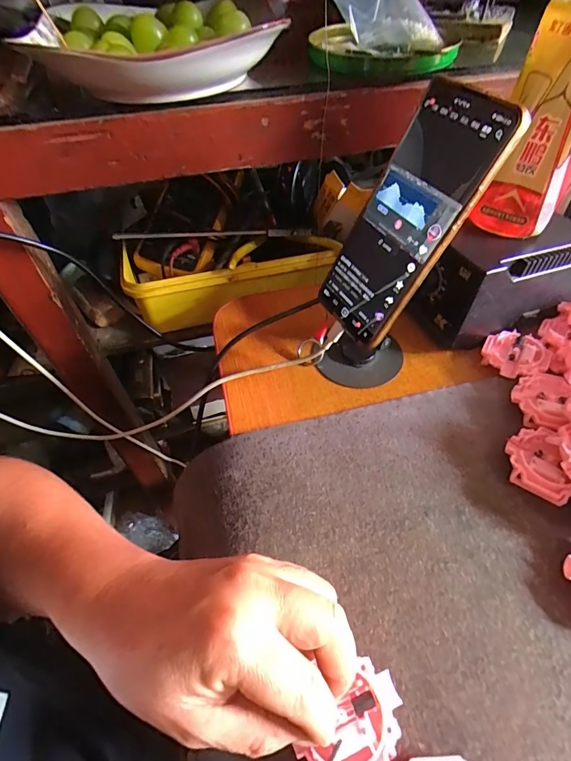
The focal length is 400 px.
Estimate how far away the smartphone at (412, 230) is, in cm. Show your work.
Edge pixels: (486, 93), (336, 319)
True span parallel to the image plane ≈ 19.1 cm
Span in pixels = √((486 - 336)² + (319 - 93)²) = 271 px
Depth = focal length · true span / span in pixels = 400 · 19.1 / 271 = 28.2 cm
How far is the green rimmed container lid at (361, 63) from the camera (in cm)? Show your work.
Edge pixels: (307, 42), (454, 62)
True span parallel to the image plane ≈ 13.2 cm
Span in pixels = √((454 - 307)² + (62 - 42)²) = 148 px
Depth = focal length · true span / span in pixels = 400 · 13.2 / 148 = 35.7 cm
